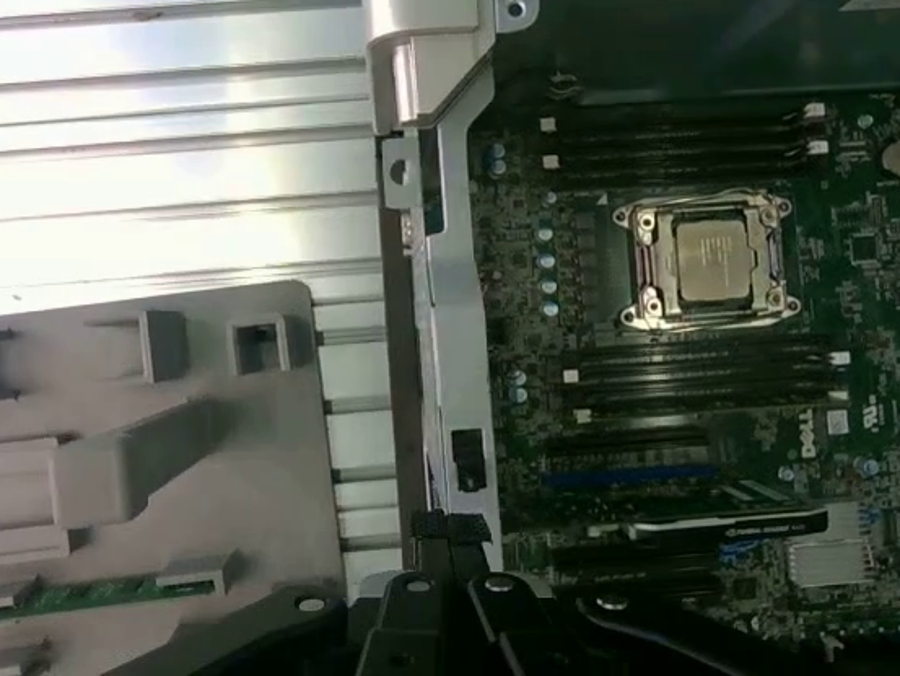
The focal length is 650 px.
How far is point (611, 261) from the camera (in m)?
0.36
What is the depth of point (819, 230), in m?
0.36
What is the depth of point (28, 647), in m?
0.35
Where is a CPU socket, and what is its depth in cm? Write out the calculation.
Position in the image: (710, 256)
Endpoints: (633, 267), (782, 255)
Span in pixels = sqrt((782 - 633)^2 + (267 - 255)^2) = 149 px
Physical span ≈ 8.5 cm
Depth = focal length * physical span / span in pixels = 650 * 8.5 / 149 = 37.1 cm
